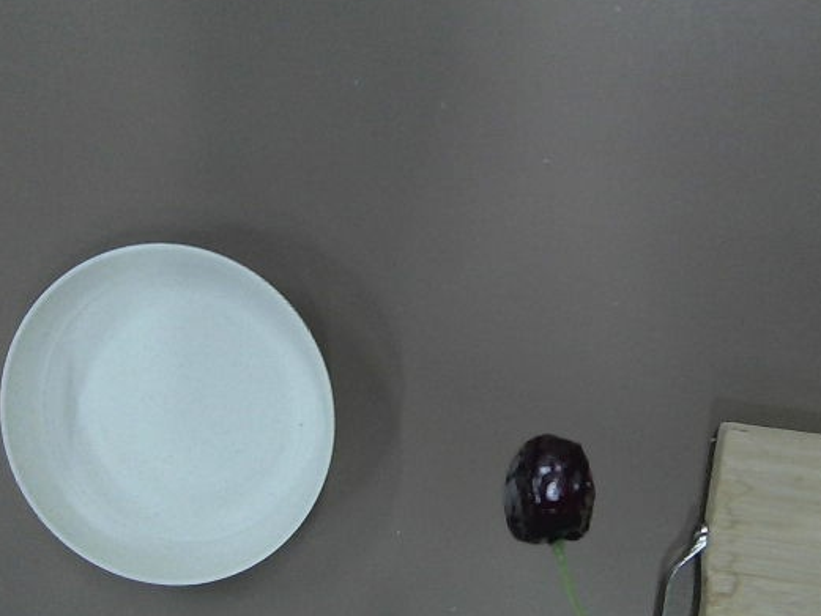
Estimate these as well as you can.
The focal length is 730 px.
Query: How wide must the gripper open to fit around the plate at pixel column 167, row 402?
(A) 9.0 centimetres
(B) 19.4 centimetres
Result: B
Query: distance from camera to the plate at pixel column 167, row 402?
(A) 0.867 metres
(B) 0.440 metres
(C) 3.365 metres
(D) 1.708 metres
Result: B
